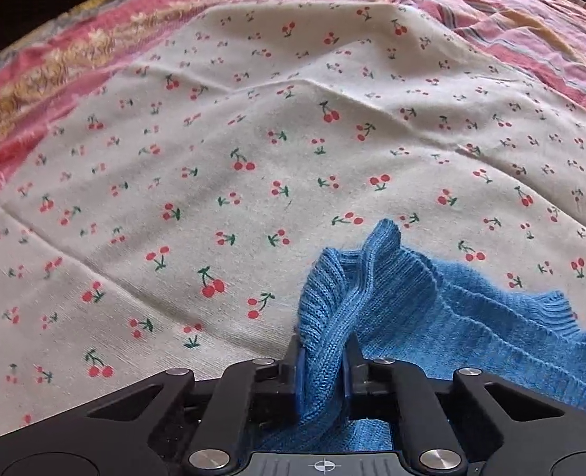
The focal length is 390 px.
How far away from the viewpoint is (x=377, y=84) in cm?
31.4

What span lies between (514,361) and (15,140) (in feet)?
1.35

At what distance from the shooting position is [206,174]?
24.8cm

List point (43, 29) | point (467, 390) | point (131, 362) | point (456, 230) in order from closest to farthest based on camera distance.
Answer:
point (467, 390), point (131, 362), point (456, 230), point (43, 29)

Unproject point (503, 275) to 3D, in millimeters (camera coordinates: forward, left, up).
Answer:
(216, -128, -22)

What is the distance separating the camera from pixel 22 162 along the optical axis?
0.28 m

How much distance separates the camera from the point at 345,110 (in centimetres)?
28.3

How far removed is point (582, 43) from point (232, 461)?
0.72m

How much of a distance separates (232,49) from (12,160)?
23.4 centimetres

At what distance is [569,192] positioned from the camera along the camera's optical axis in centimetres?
26.2

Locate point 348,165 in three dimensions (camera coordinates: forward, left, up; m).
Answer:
(0.266, -0.038, 0.050)

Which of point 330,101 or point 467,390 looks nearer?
point 467,390

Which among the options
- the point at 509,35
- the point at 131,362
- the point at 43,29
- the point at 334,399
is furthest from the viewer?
the point at 43,29

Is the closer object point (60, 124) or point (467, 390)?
point (467, 390)

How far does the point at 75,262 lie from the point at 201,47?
255 mm

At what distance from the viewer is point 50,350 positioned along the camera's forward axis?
0.19m

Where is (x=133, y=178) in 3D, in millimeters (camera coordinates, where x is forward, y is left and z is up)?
(262, 114, 43)

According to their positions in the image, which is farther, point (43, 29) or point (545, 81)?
point (43, 29)

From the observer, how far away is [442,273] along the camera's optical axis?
0.579 feet

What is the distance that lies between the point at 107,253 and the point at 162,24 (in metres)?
0.34

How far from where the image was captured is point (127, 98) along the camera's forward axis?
0.32m

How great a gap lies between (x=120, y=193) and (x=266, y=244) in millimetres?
114

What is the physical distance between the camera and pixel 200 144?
0.27 m
